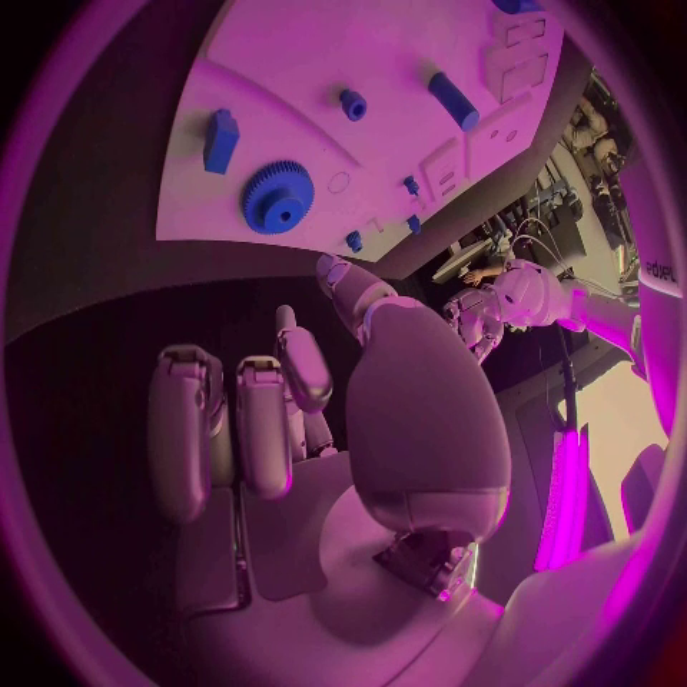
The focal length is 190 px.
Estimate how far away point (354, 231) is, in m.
0.259
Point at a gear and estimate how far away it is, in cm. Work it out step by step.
Pixel: (279, 198)
Opposite edges: (276, 162), (276, 234)
Size in the image = 234 - 162 = 72 px
True size ≈ 4.9 cm
Distance from the camera = focal length * true size / size in the image = 190 * 4.9 / 72 = 12.9 cm
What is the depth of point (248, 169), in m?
0.108
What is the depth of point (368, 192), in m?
0.195
